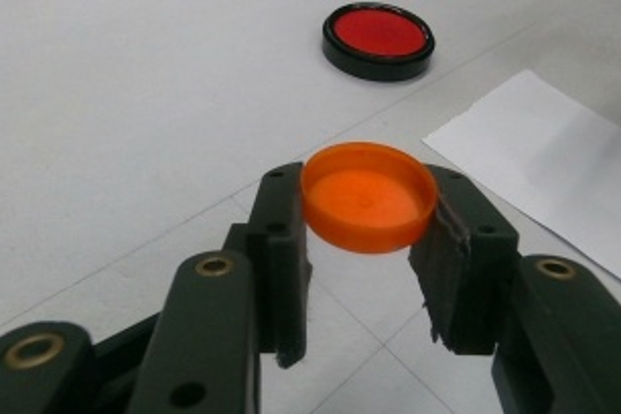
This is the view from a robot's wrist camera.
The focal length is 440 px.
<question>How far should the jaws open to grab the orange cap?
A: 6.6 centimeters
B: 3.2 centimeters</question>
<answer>B</answer>
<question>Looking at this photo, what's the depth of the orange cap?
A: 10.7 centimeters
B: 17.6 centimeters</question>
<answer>A</answer>
